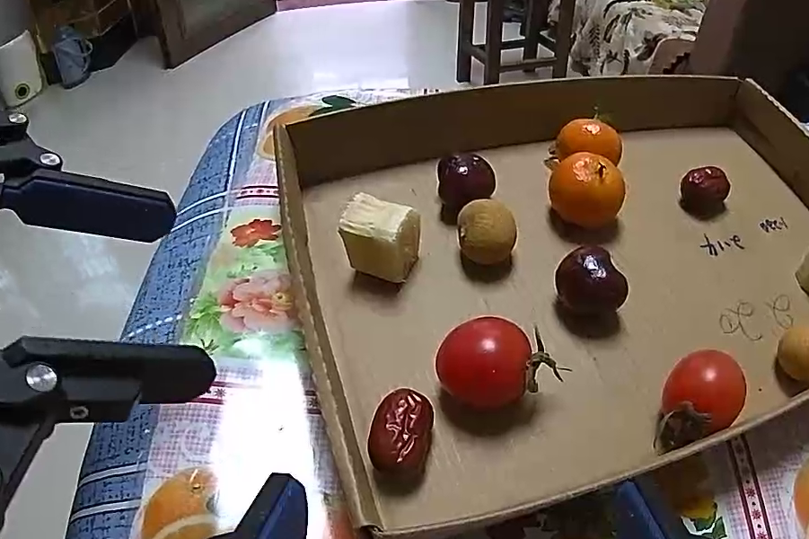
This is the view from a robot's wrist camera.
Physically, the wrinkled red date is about 33 millimetres in length.
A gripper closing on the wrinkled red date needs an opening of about 21 millimetres.
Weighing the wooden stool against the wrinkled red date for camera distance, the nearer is the wrinkled red date.
